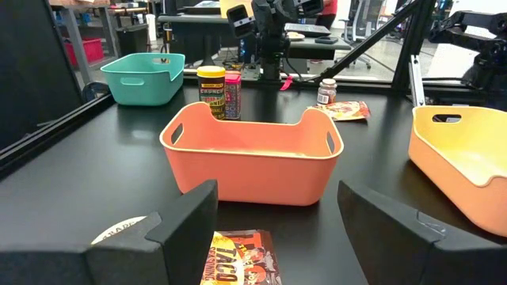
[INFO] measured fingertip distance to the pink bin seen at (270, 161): 15cm
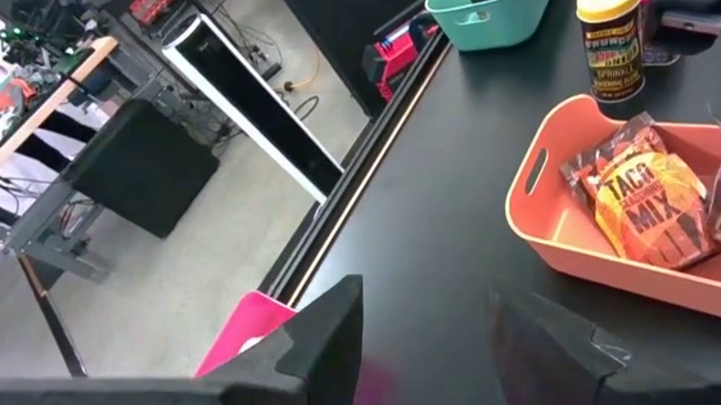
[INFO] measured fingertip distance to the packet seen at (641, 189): 29cm
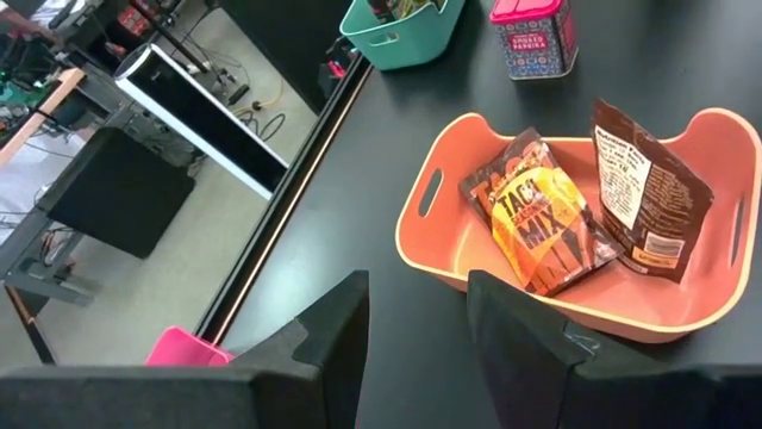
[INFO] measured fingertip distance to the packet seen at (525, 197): 23cm
